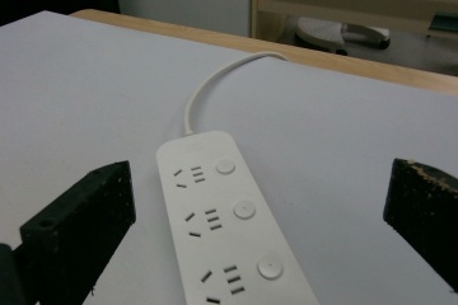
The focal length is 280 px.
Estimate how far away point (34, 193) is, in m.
0.23
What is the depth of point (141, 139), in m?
0.28
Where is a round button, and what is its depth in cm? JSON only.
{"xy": [270, 264], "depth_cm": 15.7}
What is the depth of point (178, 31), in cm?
50.4
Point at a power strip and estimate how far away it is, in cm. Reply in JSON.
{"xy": [241, 270], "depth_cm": 15.7}
